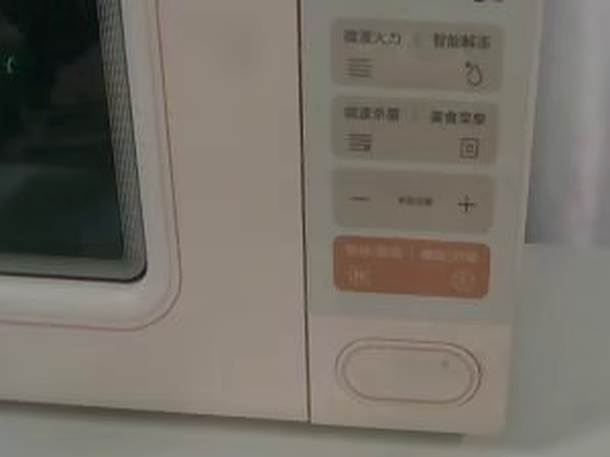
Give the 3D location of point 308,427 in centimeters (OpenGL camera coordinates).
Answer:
(0.2, -8.7, -35.5)

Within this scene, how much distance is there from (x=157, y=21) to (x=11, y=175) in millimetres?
90

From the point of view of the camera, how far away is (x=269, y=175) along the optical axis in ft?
0.979

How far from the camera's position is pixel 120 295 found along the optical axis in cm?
33.4

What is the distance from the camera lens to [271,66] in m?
0.283

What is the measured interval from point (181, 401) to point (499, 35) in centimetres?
19.8

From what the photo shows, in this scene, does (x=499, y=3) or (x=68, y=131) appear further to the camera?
(x=68, y=131)

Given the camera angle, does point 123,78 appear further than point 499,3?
Yes

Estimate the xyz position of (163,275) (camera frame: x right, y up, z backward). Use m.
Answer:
(-0.054, -0.018, -0.325)

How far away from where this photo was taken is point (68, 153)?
1.046ft

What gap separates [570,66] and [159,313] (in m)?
0.397

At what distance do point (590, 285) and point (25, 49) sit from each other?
0.333m

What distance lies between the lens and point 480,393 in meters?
0.317

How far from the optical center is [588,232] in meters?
0.633

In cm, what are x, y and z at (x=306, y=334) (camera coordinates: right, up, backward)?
(0.1, -4.2, -32.1)

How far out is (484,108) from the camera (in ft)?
0.891

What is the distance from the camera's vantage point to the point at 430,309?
12.03 inches

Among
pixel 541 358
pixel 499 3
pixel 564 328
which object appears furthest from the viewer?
pixel 564 328

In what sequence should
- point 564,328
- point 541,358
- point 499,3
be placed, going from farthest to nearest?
point 564,328
point 541,358
point 499,3

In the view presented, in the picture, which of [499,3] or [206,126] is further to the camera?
[206,126]

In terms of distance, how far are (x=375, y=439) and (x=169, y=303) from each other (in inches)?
4.10

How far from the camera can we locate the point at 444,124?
277mm

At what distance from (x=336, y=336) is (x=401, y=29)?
0.122m
